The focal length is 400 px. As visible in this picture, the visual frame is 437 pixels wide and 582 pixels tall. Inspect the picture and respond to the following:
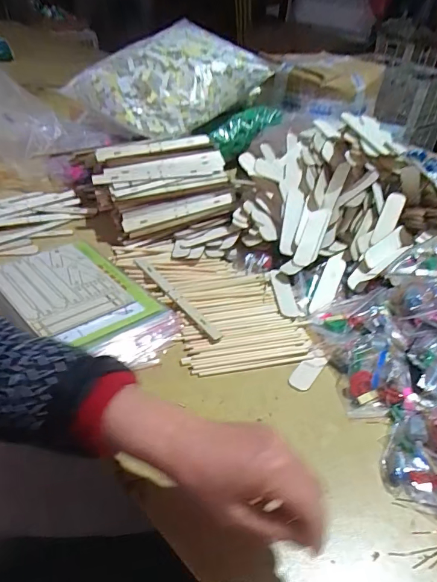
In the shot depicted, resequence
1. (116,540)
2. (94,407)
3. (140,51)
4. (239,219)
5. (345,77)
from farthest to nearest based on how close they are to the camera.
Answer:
(345,77)
(140,51)
(239,219)
(116,540)
(94,407)

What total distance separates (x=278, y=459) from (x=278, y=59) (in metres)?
1.06

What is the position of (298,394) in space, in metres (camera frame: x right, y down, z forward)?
(0.096, 0.125, 0.453)

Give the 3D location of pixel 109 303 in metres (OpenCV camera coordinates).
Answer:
(-0.140, 0.021, 0.525)

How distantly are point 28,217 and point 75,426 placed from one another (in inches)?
20.93

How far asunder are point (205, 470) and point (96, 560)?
39.3 cm

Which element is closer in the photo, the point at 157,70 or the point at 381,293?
the point at 381,293

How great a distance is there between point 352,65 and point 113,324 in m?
1.02

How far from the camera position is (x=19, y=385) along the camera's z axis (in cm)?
29.8

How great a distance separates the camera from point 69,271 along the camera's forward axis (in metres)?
0.57

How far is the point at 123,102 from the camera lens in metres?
0.81

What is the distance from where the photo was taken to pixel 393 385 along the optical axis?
1.442 feet

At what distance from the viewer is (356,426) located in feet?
1.38

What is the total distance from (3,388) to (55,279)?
277mm

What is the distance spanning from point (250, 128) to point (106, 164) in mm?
389

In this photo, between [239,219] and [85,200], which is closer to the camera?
[239,219]

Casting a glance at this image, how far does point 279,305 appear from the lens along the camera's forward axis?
567 millimetres

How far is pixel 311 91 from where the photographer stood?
102.1cm

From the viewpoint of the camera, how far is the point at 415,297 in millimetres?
479

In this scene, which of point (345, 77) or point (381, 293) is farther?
point (345, 77)

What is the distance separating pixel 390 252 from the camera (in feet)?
1.98

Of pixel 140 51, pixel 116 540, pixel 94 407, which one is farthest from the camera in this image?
pixel 140 51

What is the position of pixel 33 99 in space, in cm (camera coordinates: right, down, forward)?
(-31.0, -31.5, 73.9)
